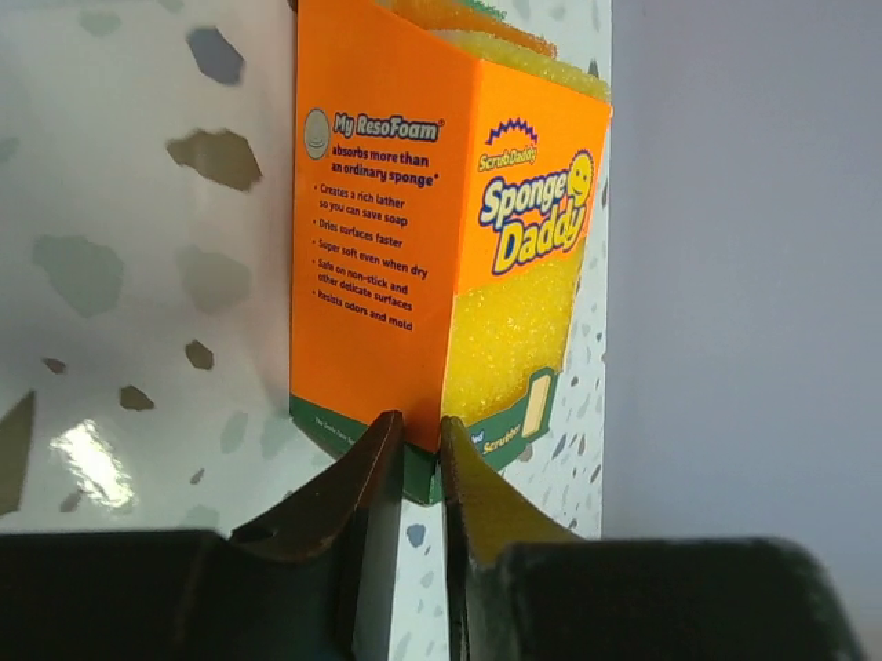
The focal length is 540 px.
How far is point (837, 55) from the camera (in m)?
0.258
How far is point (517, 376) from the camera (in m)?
0.167
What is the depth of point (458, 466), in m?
0.102
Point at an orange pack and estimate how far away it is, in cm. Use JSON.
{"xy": [445, 164], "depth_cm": 12.2}
